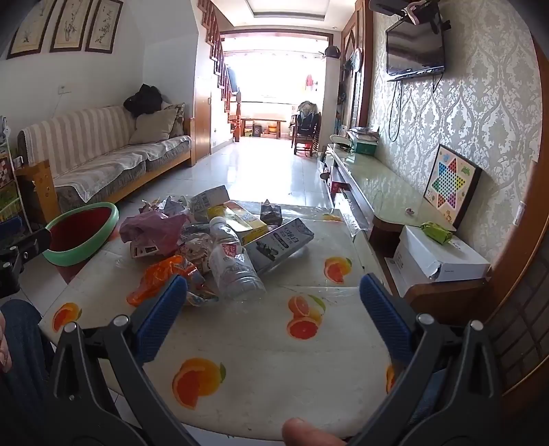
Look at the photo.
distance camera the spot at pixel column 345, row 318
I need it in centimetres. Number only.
26

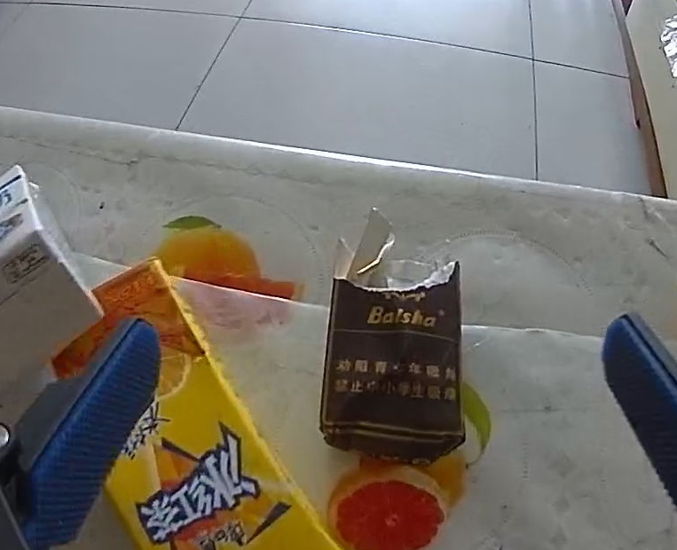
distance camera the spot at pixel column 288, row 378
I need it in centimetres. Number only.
21

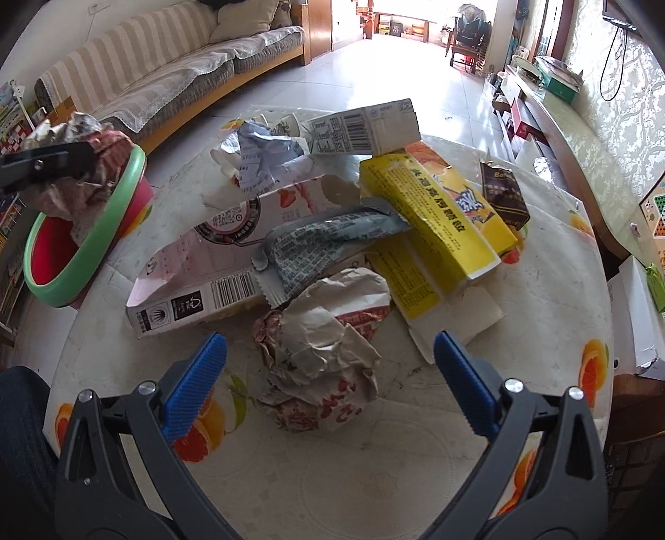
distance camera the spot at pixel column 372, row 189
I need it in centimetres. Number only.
17

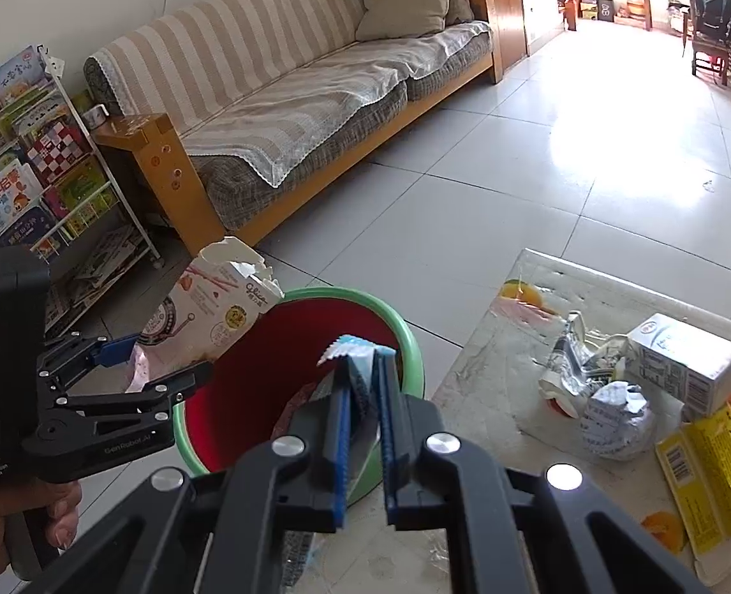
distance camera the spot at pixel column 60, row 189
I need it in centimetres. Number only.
97

